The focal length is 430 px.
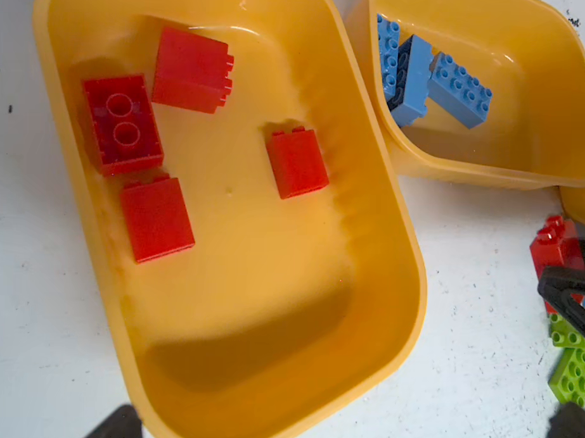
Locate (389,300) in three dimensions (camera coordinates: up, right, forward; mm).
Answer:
(-48, 63, 270)

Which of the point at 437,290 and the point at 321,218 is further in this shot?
the point at 437,290

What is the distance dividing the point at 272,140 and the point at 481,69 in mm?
244

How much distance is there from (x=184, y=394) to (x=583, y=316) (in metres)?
0.21

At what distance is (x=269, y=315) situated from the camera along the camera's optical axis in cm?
27.9

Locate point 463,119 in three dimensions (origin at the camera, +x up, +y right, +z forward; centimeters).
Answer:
(8.4, 15.5, 36.4)

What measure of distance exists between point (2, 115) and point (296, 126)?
0.556 ft

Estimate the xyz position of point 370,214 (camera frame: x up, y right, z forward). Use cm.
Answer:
(0.3, 5.2, 27.7)

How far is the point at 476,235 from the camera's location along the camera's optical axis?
358 mm

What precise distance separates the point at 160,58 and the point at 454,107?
243mm

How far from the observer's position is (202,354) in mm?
261

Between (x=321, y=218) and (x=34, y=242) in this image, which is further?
(x=321, y=218)

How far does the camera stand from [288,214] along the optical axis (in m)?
0.29

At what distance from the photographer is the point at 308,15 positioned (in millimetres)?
273

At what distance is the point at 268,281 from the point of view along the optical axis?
0.926ft

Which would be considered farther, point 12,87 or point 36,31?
point 12,87

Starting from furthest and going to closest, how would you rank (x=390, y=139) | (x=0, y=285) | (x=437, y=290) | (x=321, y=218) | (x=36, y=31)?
(x=437, y=290)
(x=321, y=218)
(x=390, y=139)
(x=0, y=285)
(x=36, y=31)

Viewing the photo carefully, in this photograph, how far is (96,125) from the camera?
241 millimetres

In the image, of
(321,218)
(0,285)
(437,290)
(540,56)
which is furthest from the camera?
(540,56)

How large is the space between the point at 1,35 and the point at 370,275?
25.4 cm

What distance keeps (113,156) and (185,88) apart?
2.11 inches

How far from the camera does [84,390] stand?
24.1 cm

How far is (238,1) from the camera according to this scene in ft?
0.92
